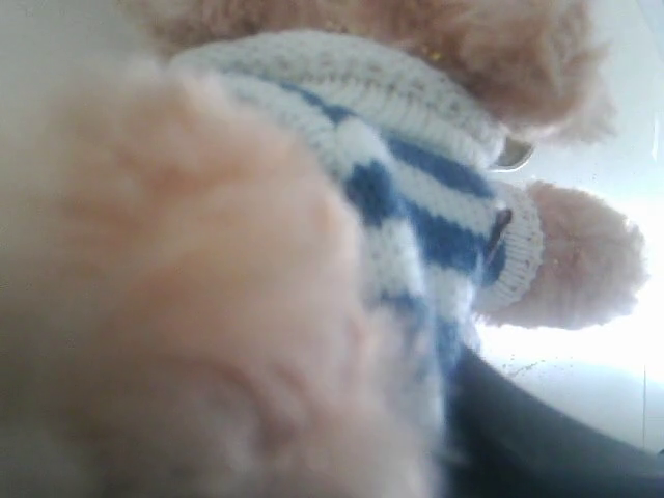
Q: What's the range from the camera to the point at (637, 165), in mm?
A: The point at (637, 165) sits about 839 mm away.
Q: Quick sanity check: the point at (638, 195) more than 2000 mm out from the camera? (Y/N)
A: N
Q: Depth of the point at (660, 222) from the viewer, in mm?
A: Looks like 893 mm.
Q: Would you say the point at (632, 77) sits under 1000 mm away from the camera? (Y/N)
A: Y
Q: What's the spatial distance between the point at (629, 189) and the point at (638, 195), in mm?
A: Best guess: 49 mm.
